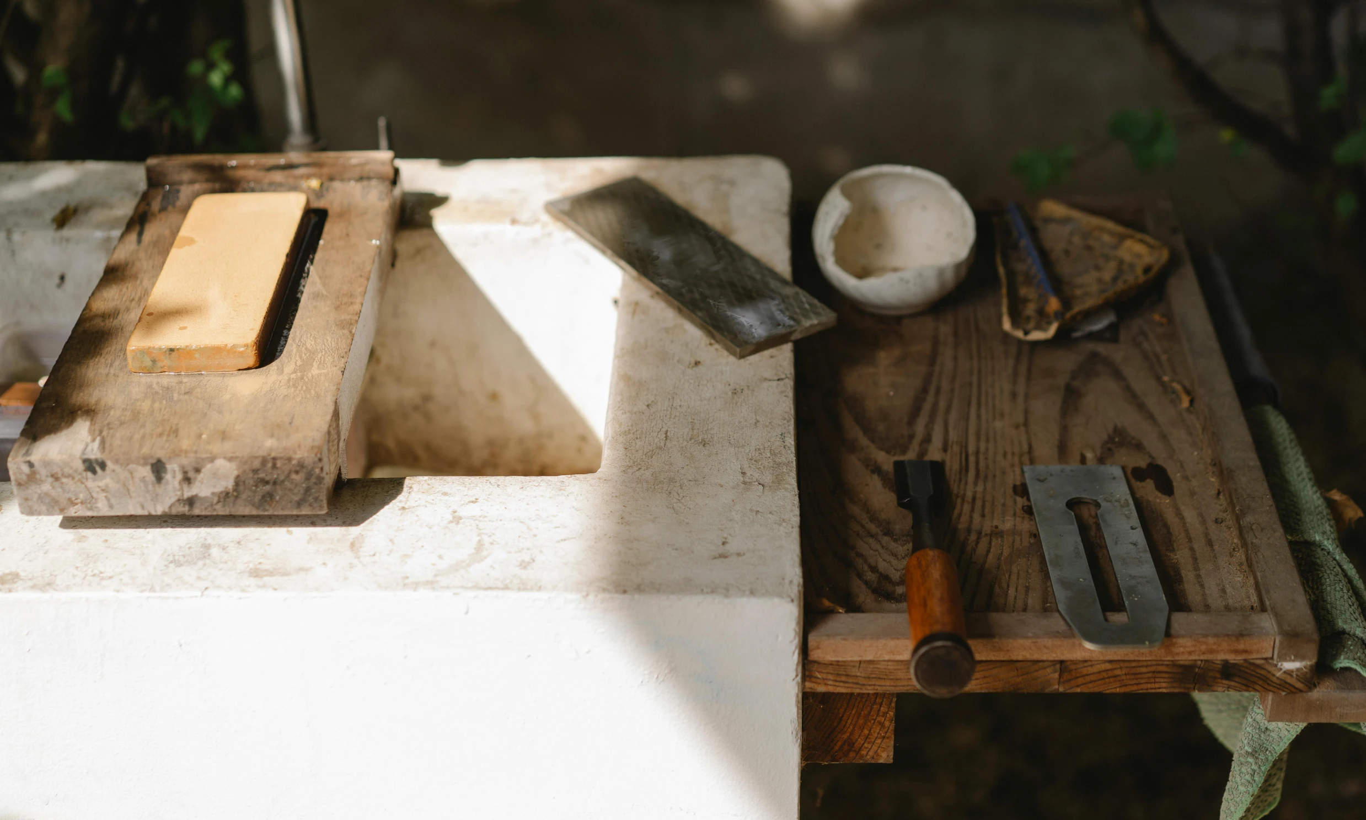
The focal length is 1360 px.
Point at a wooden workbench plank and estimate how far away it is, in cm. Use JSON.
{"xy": [1071, 675], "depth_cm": 79.9}
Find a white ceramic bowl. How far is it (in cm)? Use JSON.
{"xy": [894, 238], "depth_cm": 107.5}
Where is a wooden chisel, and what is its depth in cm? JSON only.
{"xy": [933, 587], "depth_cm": 77.8}
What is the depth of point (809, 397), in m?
0.961
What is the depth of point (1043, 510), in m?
0.860
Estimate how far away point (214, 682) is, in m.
0.774
